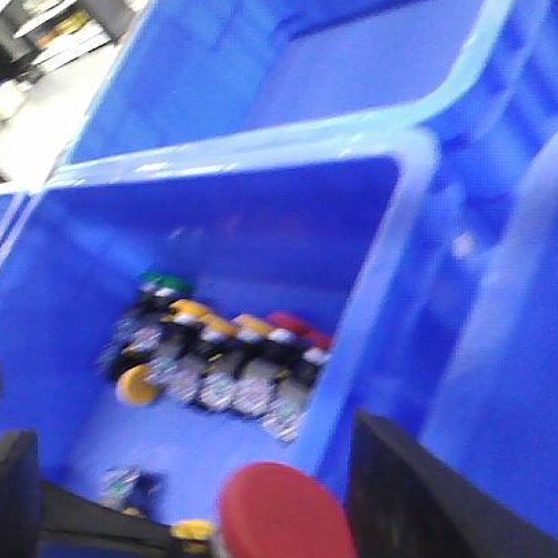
- Say whether the red button located at x=286, y=533 is less than 20 mm from the pincer tips.
- no
